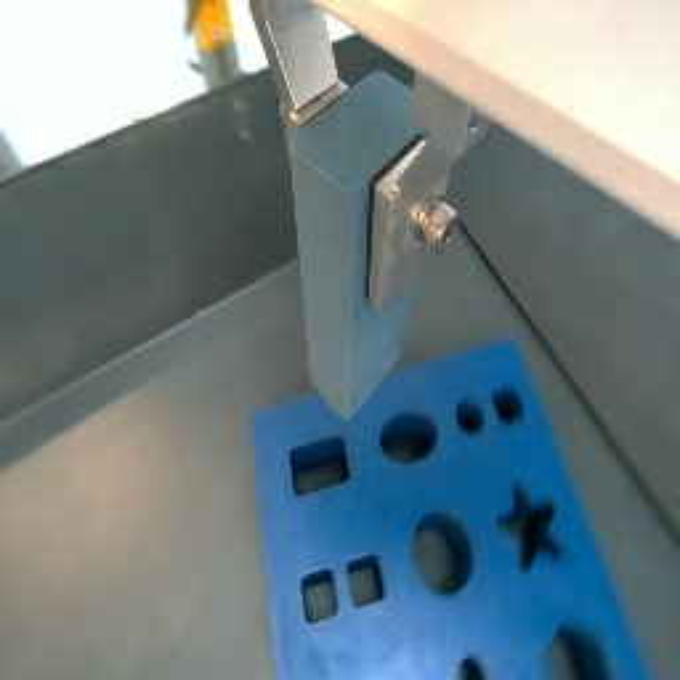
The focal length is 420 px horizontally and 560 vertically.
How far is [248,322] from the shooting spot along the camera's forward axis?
422mm

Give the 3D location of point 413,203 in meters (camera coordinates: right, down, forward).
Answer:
(0.022, -0.028, 0.112)

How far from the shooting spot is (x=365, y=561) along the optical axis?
29.6cm

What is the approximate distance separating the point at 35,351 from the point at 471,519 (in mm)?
381

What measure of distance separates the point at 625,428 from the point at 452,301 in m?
0.172

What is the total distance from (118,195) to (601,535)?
44.8 cm

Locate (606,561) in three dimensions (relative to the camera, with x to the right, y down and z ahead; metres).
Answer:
(0.220, 0.133, 0.328)

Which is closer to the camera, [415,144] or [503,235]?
[415,144]

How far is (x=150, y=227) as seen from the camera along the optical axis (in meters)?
0.362

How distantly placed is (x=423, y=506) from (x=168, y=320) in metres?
0.279

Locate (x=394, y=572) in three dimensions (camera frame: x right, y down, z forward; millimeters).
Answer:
(42, 119, 282)

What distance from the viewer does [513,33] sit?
6.7 cm

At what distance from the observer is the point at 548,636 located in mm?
266

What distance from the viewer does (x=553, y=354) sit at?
15.67 inches

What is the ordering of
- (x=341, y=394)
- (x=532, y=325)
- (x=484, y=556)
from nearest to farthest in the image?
1. (x=341, y=394)
2. (x=484, y=556)
3. (x=532, y=325)

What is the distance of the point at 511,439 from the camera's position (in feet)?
1.042

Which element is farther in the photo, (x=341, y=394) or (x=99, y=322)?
(x=99, y=322)

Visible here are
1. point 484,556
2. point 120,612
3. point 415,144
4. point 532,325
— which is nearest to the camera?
point 415,144

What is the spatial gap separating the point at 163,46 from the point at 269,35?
338 mm

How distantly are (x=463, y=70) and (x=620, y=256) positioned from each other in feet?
1.201

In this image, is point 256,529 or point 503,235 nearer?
point 256,529

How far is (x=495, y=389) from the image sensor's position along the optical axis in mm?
335

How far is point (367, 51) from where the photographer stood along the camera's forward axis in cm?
37.0
